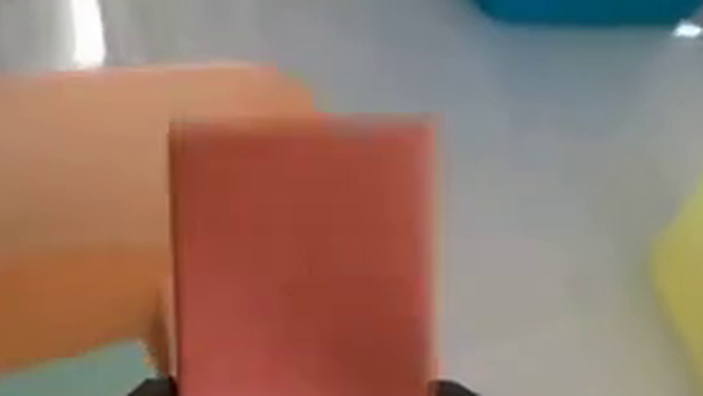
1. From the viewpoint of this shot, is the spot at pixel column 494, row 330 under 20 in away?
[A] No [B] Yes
B
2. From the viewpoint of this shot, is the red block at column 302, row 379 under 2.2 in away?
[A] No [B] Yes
A
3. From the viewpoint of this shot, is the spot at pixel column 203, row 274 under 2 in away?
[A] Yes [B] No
B
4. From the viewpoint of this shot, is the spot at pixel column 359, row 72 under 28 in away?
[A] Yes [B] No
A
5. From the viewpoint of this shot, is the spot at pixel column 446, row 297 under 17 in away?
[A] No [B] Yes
B
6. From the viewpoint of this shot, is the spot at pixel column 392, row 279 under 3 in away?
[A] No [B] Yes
A
